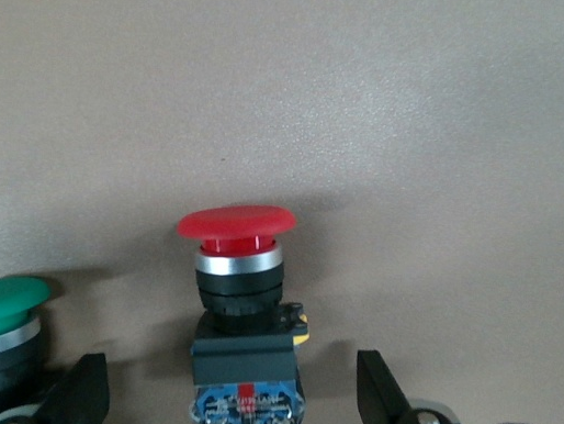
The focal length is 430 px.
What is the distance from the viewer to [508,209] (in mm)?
164

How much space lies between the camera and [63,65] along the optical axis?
0.15m

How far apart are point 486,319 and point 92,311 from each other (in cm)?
15.2

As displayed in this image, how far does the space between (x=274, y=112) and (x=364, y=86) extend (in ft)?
0.11

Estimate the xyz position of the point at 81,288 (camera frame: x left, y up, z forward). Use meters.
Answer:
(0.077, -0.029, 0.160)

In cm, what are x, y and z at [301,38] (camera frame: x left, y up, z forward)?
(-0.7, 6.4, 15.5)

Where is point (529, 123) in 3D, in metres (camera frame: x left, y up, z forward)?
(-0.092, 0.033, 0.161)

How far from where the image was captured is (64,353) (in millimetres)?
162

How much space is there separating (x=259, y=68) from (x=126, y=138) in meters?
0.06

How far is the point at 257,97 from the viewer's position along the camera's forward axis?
0.16 metres

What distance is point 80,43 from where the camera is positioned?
0.15m

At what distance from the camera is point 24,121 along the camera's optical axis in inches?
6.04

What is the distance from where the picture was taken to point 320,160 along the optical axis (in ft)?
0.52

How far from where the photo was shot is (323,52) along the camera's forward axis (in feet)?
0.51

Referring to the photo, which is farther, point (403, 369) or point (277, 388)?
point (403, 369)

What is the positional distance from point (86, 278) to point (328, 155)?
104 mm

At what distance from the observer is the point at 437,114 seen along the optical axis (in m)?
0.16

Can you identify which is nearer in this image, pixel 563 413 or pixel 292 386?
pixel 292 386

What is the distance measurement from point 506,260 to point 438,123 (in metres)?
0.06

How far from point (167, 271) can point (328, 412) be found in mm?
84
